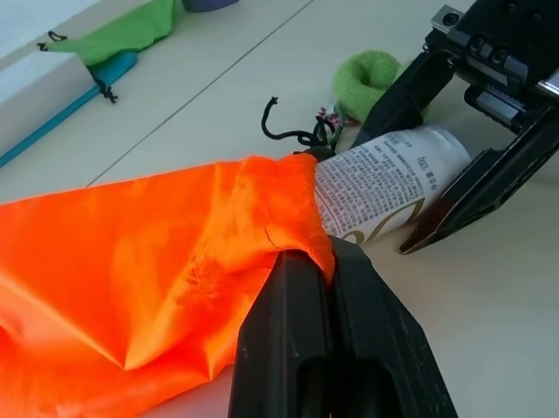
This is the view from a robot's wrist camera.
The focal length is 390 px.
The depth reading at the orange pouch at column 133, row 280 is 153 millimetres.
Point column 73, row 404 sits 147 millimetres from the camera.
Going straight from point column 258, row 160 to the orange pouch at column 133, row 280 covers 71 millimetres.
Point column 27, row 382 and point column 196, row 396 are 73 millimetres apart.
